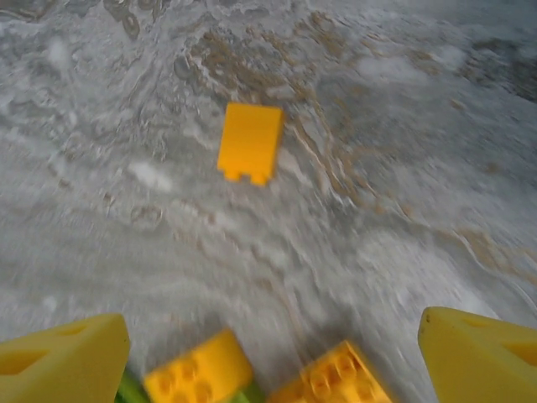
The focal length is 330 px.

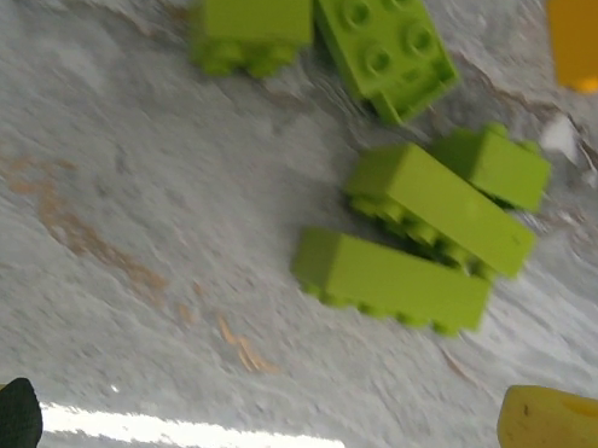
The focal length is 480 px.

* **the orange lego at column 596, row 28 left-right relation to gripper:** right
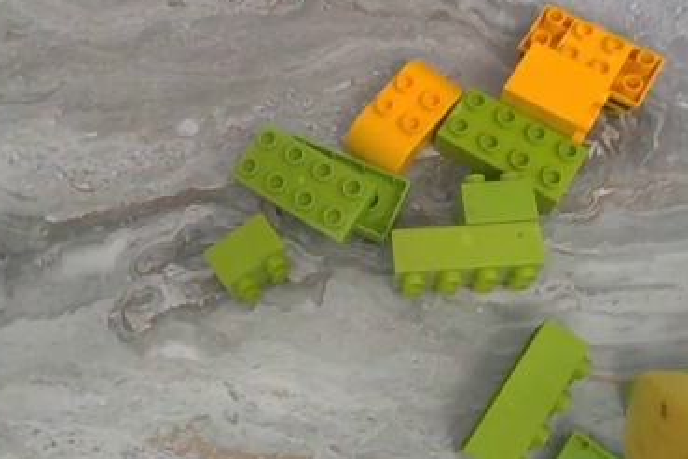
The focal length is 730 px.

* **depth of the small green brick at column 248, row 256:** 32 cm
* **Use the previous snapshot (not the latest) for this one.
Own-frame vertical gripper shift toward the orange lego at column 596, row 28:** up
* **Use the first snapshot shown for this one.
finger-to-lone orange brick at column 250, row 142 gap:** 11 cm
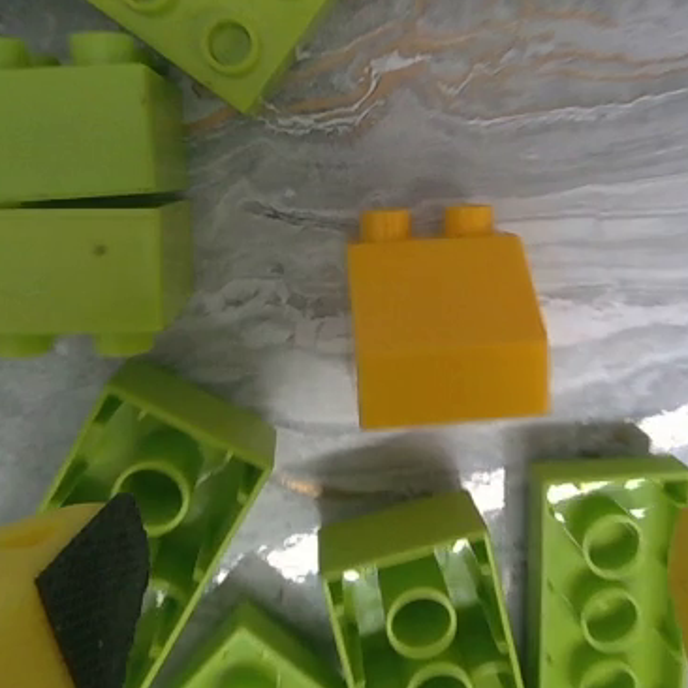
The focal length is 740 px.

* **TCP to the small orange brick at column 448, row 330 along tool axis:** 4 cm
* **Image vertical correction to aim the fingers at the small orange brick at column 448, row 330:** up
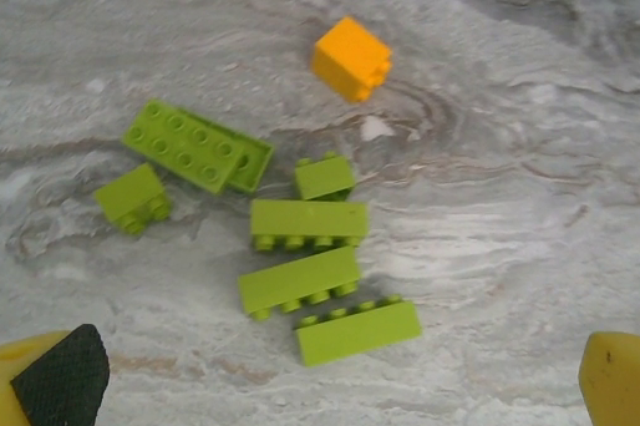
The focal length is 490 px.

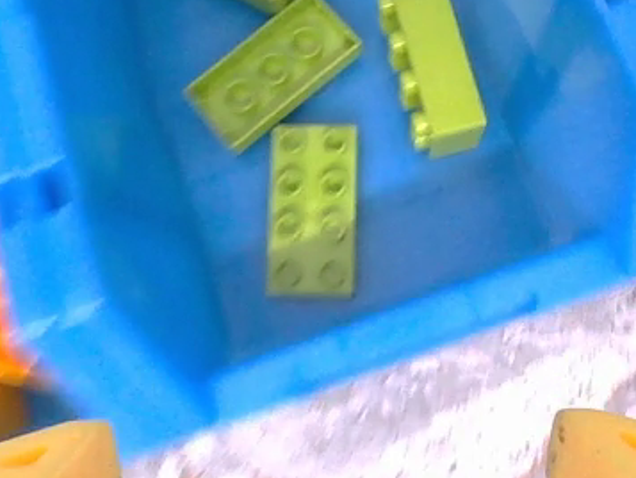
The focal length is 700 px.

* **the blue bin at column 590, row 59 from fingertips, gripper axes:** right 7 cm, up 3 cm and forward 10 cm
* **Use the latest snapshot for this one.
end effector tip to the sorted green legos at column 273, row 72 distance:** 20 cm
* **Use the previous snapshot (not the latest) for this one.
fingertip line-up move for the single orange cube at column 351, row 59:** right 1 cm and up 1 cm
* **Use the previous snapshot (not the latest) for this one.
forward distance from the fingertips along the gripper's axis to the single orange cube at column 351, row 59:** 24 cm
